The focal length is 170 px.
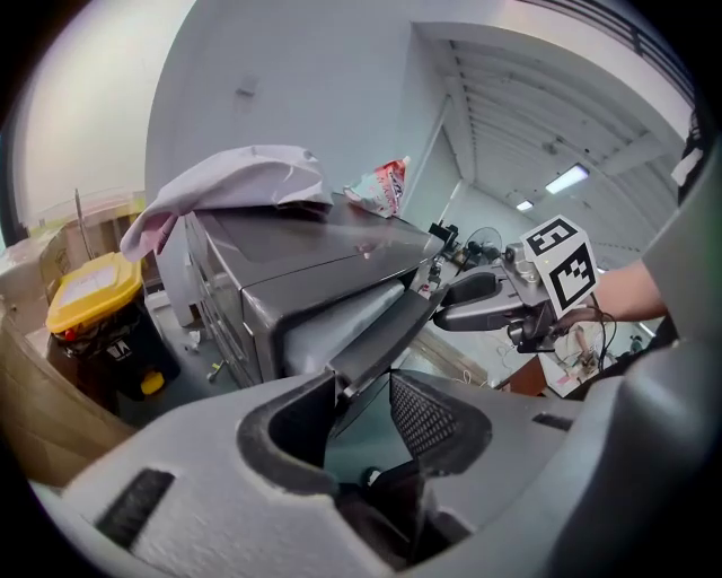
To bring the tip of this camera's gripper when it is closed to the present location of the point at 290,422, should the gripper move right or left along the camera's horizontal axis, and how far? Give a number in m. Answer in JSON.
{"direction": "left", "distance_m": 0.038}

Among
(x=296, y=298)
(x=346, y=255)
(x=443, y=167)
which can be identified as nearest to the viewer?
(x=296, y=298)

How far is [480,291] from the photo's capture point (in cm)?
20.3

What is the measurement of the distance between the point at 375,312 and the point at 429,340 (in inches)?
70.86

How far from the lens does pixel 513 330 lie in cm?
15.4

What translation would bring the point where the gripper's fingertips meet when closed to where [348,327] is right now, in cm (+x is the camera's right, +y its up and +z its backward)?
(-1.7, 2.5, -0.7)

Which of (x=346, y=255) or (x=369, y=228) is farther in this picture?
(x=369, y=228)

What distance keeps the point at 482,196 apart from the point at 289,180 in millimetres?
5948

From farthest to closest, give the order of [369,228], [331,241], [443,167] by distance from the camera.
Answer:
[443,167]
[369,228]
[331,241]

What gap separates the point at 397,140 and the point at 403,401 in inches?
73.35

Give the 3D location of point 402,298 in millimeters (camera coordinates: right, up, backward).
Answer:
(39, -10, -154)

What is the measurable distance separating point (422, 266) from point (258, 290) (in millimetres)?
210

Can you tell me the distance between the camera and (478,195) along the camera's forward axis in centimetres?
412.0

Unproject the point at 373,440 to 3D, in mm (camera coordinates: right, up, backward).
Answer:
(64, -735, -649)

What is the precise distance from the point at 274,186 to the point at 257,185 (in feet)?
0.070

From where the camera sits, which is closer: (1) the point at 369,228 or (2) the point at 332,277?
(2) the point at 332,277

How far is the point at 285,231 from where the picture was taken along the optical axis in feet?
0.570

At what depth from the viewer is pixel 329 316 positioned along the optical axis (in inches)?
4.49

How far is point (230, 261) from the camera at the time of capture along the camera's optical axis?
108 mm

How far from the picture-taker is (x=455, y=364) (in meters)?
1.536

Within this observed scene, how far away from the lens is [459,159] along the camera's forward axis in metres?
2.969

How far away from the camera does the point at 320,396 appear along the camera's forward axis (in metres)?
0.080

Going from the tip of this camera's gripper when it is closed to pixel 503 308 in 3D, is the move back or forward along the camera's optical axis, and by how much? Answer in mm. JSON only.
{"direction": "forward", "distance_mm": 36}

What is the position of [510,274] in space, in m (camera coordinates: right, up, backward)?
(0.183, 0.015, -0.168)

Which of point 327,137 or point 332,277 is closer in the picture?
point 332,277

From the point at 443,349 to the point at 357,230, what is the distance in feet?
5.981

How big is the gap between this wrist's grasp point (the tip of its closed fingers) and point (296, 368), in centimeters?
5.6
